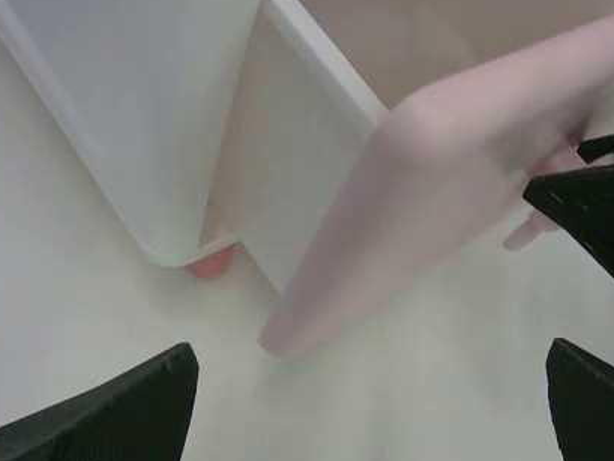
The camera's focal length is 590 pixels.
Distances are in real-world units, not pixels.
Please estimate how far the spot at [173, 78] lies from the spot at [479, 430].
approx. 32.2 centimeters
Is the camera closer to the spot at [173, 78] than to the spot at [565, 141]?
yes
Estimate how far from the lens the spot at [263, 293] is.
approx. 41.2 centimeters
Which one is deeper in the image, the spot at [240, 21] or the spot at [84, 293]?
the spot at [84, 293]
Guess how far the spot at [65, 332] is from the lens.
approx. 36.2 centimeters
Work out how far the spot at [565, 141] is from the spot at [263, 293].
approx. 22.8 centimeters
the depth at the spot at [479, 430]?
approx. 40.3 centimeters
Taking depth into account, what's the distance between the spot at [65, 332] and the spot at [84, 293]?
approx. 2.7 centimeters
